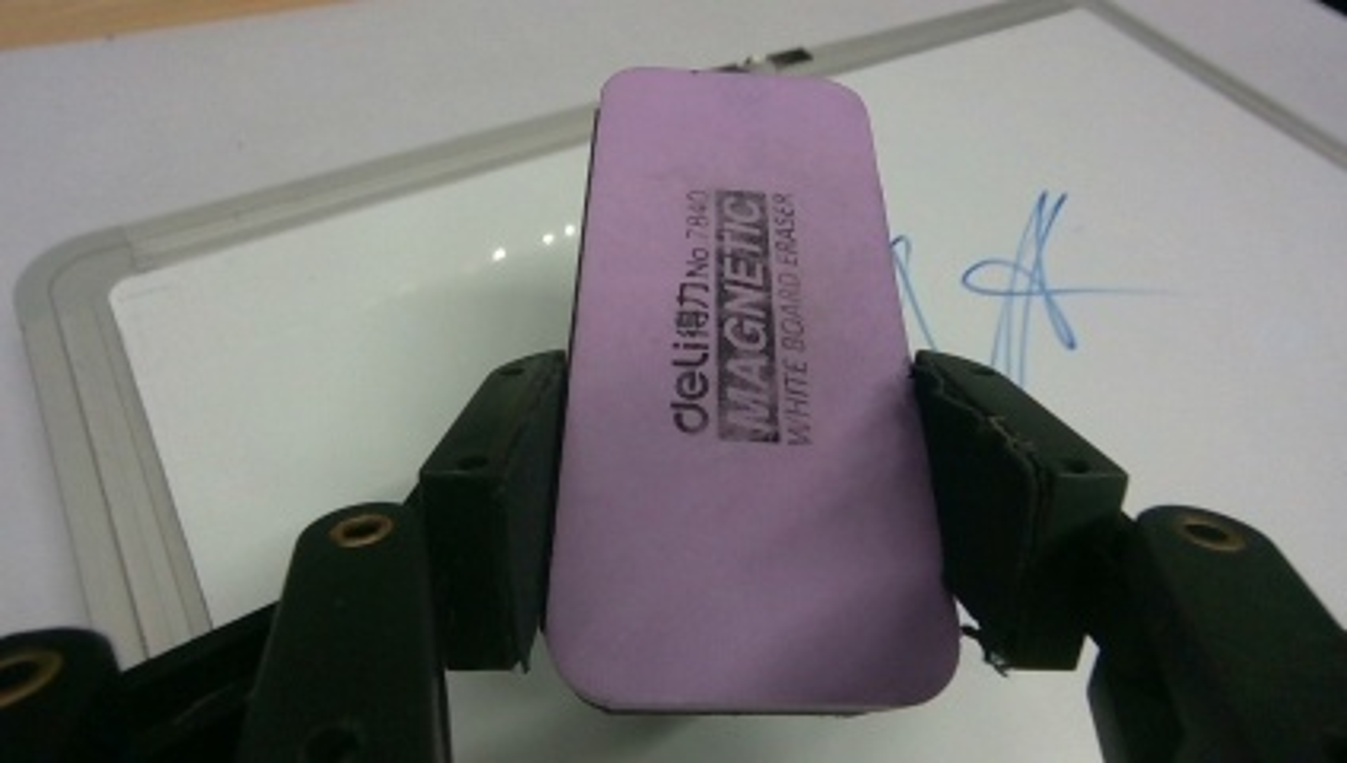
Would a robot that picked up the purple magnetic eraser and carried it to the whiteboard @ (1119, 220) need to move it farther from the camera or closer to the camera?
Farther.

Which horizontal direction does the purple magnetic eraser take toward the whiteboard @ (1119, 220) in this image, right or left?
Right.

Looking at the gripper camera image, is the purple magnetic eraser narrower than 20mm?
No.

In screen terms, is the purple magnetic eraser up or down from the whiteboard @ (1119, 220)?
Down.

